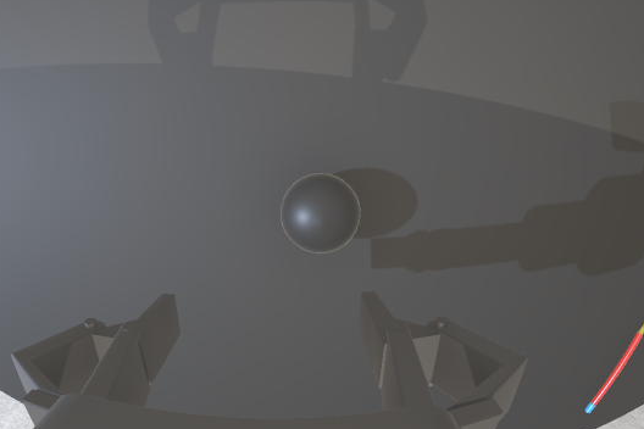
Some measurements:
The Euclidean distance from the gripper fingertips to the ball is 55 millimetres.
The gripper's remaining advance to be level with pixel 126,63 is 79 millimetres.
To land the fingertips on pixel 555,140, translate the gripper 200 millimetres to the right, 75 millimetres up and 70 millimetres forward.
